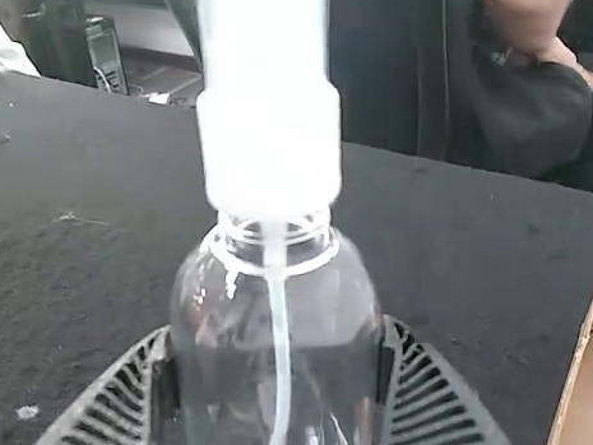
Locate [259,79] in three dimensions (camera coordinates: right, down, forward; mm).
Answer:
(-6, -22, 91)

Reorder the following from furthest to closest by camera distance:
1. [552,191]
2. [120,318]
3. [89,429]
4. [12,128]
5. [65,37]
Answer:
[65,37] > [12,128] > [552,191] > [120,318] > [89,429]

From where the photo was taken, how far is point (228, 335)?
0.367ft

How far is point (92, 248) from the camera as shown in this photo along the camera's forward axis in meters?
0.413

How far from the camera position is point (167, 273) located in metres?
0.387

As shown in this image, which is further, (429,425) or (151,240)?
(151,240)

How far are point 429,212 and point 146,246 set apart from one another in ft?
0.684

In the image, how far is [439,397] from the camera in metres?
0.103

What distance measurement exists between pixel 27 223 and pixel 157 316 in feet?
0.529

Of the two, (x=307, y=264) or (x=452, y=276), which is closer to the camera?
(x=307, y=264)

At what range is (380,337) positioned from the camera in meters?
0.122

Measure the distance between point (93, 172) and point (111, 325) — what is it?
202mm

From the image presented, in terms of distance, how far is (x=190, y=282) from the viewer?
0.118 meters

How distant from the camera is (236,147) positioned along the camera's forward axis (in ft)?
0.314

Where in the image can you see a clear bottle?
(260, 265)

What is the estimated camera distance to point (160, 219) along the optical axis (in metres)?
0.441

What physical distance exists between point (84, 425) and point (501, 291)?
0.306 meters

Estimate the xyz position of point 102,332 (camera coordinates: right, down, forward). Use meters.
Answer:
(-0.116, 0.066, 0.342)
